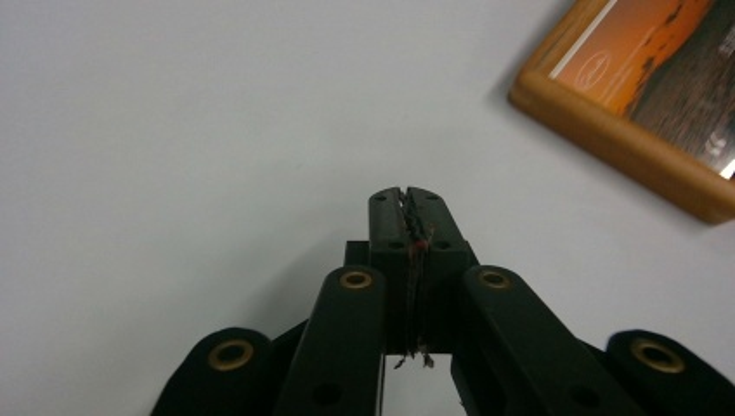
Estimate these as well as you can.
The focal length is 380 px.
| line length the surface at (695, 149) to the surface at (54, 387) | 27 cm. |
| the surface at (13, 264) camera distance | 14 cm. |
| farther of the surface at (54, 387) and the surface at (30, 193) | The surface at (30, 193). |
